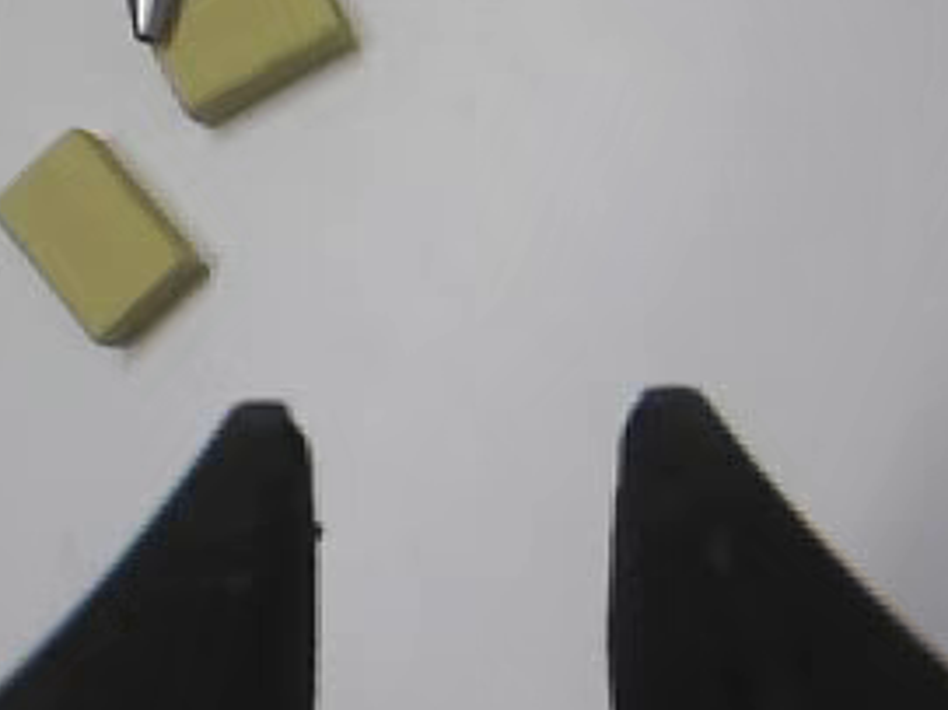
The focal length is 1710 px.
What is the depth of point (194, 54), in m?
0.282
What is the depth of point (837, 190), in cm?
26.8
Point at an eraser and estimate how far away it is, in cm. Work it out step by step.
Location: (96, 232)
Edge pixels: (34, 163), (163, 315)
Apparent span = √((163 − 34)² + (315 − 163)²) = 199 px
Actual span ≈ 3.3 cm
Distance = focal length × actual span ÷ apparent span = 1710 × 3.3 ÷ 199 = 28.4 cm
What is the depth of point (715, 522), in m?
0.098
